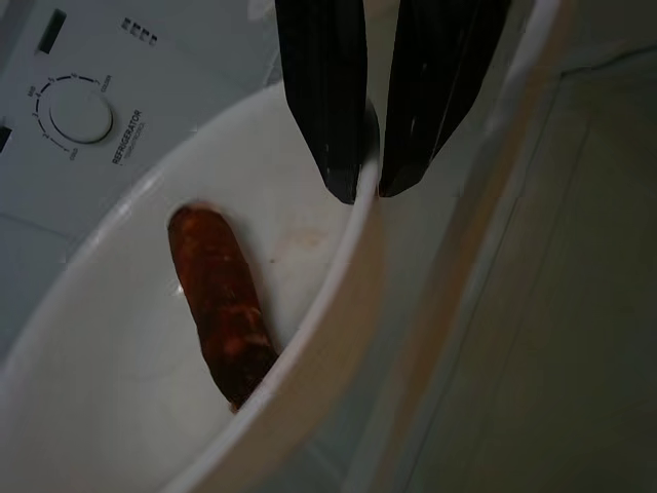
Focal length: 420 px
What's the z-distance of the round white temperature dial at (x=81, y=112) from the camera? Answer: About 11 inches
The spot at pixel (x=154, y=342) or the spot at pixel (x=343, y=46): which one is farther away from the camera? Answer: The spot at pixel (x=154, y=342)
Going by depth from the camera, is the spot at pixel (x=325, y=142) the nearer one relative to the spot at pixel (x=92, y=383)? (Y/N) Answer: Y
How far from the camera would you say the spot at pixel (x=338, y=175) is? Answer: About 3 inches
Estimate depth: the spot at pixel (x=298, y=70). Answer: About 3 inches
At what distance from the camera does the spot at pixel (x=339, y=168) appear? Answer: About 3 inches
